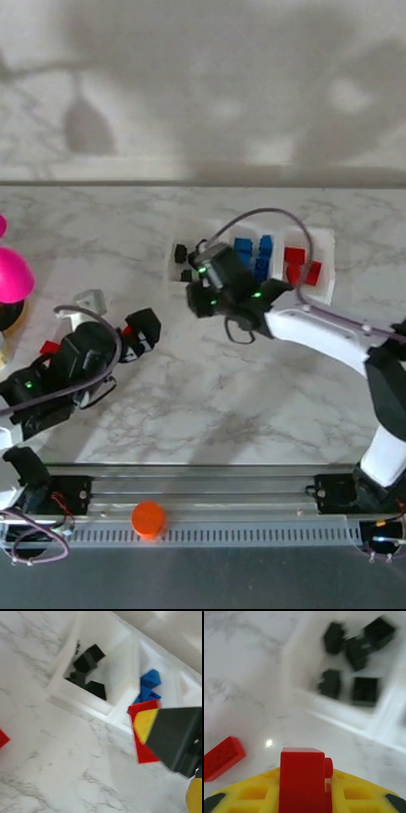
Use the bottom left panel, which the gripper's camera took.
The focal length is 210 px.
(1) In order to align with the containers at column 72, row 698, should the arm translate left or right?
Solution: I'd say left.
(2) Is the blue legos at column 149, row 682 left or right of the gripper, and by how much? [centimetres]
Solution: Close to 14.4 centimetres right.
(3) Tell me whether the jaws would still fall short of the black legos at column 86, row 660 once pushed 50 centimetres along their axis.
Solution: no
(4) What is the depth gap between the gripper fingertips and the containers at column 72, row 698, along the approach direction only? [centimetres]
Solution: The containers at column 72, row 698 is 22.0 centimetres ahead.
